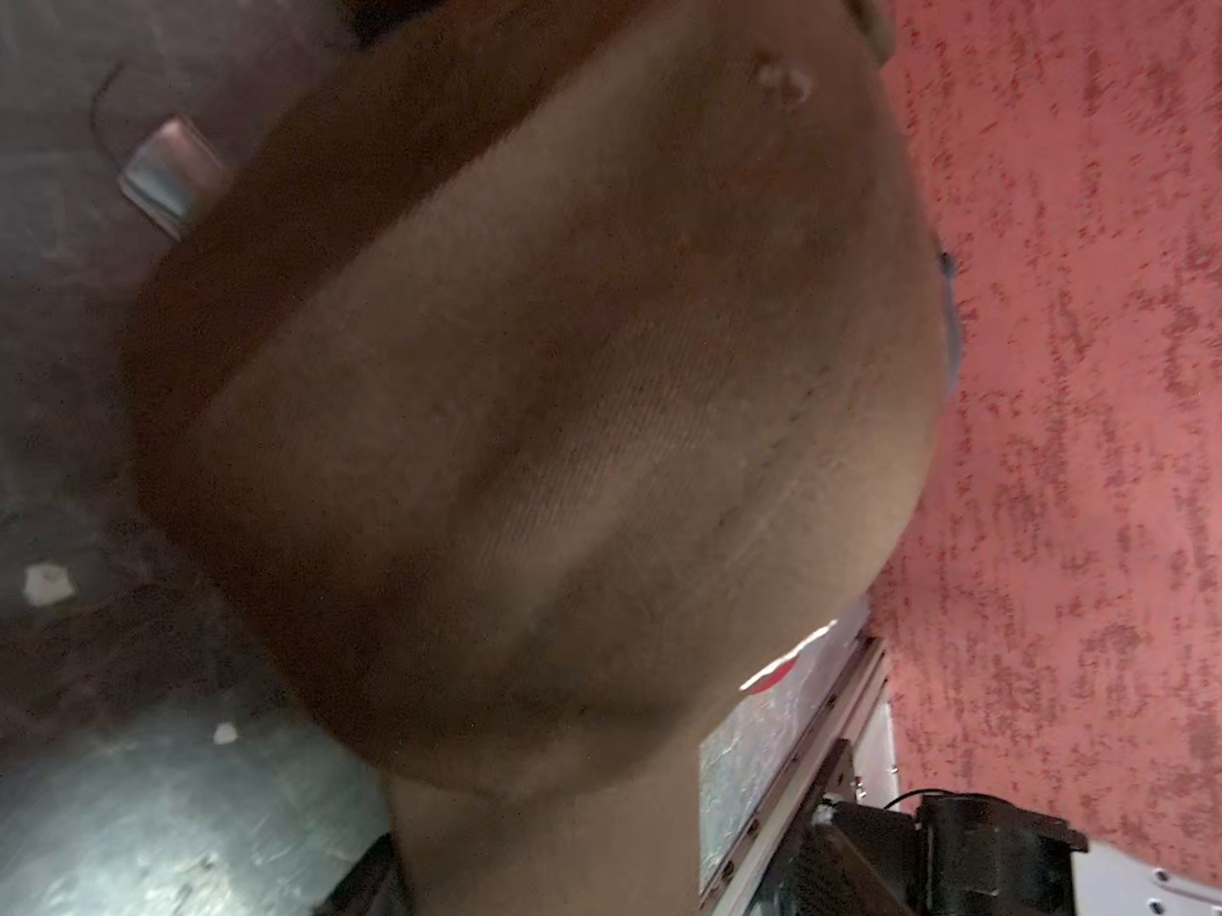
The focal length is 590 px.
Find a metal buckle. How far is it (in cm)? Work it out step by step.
Pixel: (175, 173)
Endpoints: (142, 211), (203, 135)
Size in the image = √((203 - 142)² + (211 - 135)²) = 97 px
Physical size ≈ 2.2 cm
Depth = focal length × physical size / size in the image = 590 × 2.2 / 97 = 13.4 cm
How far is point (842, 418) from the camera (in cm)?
7.4
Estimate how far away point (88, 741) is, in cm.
11.1
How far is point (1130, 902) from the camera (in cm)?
31.7
